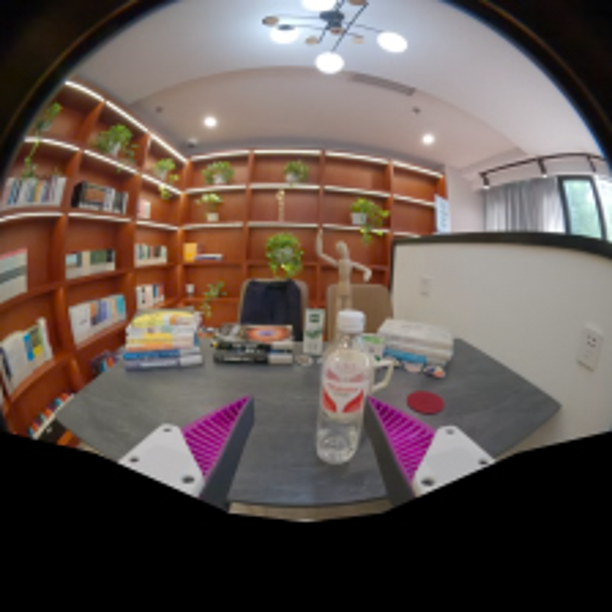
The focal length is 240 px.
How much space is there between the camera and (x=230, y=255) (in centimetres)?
265.9

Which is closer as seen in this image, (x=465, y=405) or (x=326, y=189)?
(x=465, y=405)

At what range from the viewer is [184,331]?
1.967 feet

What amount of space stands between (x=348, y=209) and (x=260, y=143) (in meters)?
1.278

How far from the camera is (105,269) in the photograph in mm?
1398

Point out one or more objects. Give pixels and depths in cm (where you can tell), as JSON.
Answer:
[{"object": "clear plastic water bottle", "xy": [342, 392]}, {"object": "grey counter", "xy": [274, 452], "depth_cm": 31.0}]

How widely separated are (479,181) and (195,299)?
3913 millimetres

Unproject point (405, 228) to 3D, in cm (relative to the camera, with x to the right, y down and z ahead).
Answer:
(118.3, -92.3, 259.0)

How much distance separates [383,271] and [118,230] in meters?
2.810

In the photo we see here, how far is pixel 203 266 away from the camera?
2695 millimetres

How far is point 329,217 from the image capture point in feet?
8.392

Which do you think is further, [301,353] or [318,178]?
[318,178]

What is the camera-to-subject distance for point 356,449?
318 millimetres

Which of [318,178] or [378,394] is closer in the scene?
[378,394]

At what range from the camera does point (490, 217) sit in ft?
7.459

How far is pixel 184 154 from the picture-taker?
2154 millimetres

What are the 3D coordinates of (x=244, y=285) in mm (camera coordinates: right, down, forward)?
(-351, -111, 1313)

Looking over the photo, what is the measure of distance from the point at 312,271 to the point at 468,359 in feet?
7.115
